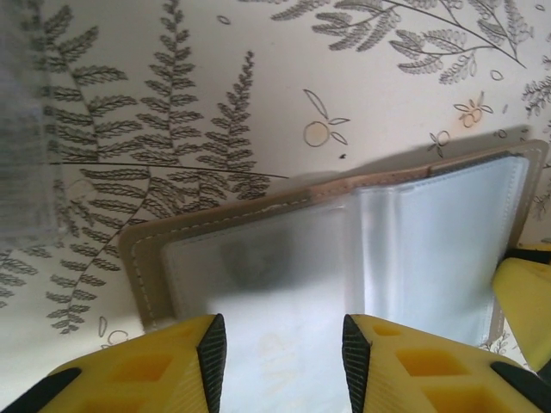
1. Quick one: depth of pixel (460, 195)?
12.7 cm
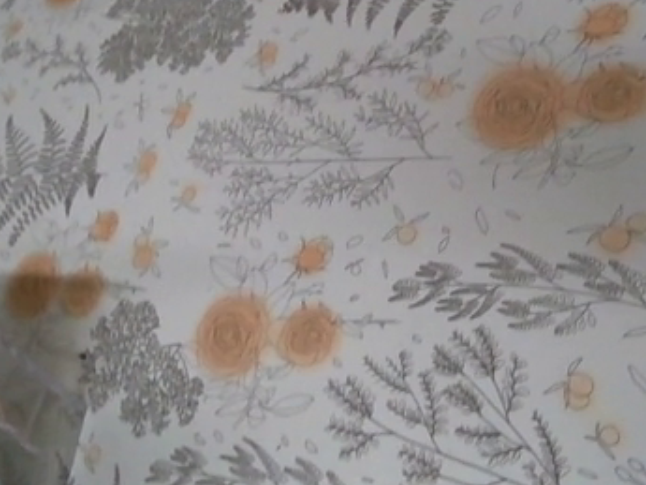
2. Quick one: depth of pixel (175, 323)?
37.7 cm
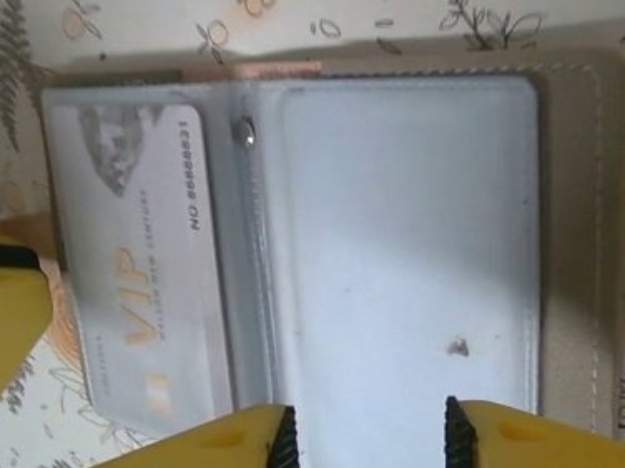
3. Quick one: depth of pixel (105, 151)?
16.5 cm
